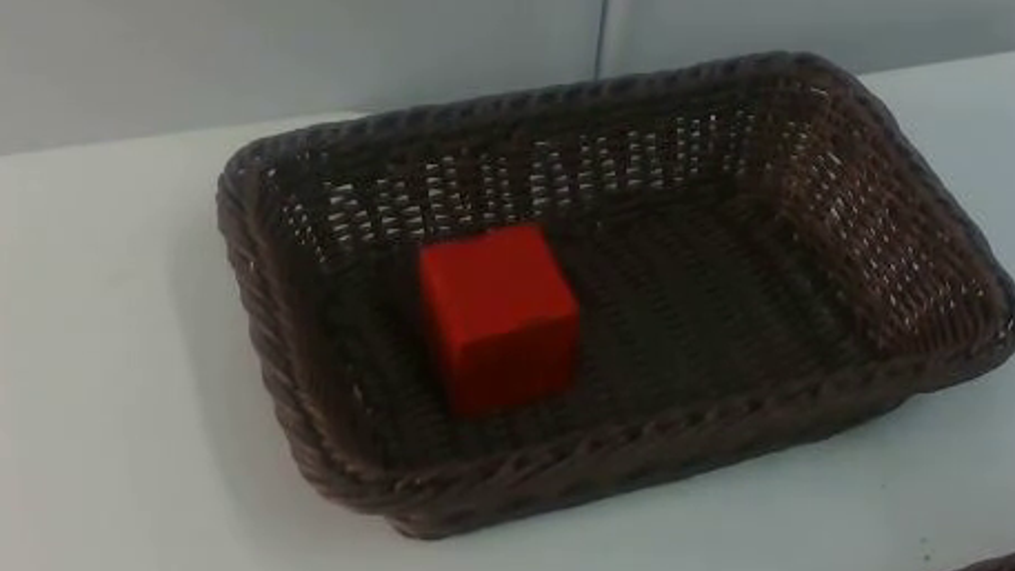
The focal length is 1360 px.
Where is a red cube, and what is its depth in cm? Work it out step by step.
Position in the image: (498, 316)
Edges: (482, 233), (526, 403)
Apparent size = √((526 - 482)² + (403 - 233)²) = 176 px
Real size ≈ 7.0 cm
Depth = focal length × real size / apparent size = 1360 × 7.0 / 176 = 54.1 cm
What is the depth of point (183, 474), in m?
0.537
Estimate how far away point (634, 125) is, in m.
0.606
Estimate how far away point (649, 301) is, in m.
0.596
